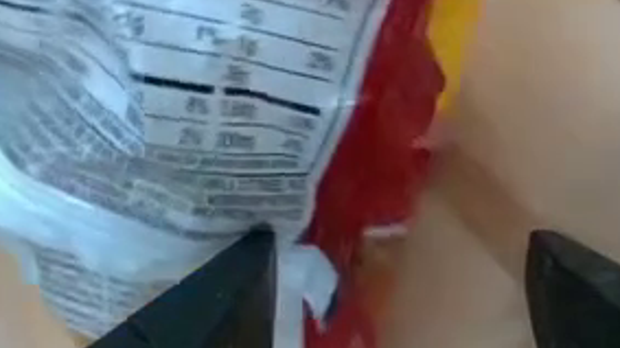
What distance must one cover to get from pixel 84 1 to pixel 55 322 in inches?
5.08

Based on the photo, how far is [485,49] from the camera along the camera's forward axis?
11.2 centimetres

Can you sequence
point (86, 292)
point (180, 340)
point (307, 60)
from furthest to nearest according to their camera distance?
point (86, 292)
point (307, 60)
point (180, 340)

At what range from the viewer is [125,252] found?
11.2cm

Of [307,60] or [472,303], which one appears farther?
[472,303]

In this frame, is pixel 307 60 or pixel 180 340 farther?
pixel 307 60

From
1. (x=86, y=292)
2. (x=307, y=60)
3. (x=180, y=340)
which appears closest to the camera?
(x=180, y=340)

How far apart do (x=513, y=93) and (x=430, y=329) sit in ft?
0.146

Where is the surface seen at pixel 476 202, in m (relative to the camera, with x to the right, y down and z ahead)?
(0.028, 0.005, 0.117)

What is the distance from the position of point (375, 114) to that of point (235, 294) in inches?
1.31

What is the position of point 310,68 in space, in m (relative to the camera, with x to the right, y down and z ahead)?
(0.000, -0.014, 0.095)

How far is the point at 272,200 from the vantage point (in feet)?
0.345

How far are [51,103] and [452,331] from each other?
7.5 centimetres

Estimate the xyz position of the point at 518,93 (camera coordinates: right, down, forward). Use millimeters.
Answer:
(33, -13, 110)

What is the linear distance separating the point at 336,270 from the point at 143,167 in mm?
34

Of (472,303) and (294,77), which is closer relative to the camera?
(294,77)

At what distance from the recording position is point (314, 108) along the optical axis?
0.098 meters

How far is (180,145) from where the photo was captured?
0.102 m

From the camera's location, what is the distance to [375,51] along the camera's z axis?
0.095m

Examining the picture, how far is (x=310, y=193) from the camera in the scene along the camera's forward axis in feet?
0.345

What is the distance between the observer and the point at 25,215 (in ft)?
0.385

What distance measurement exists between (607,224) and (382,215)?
3.4 cm

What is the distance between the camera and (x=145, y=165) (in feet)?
0.345
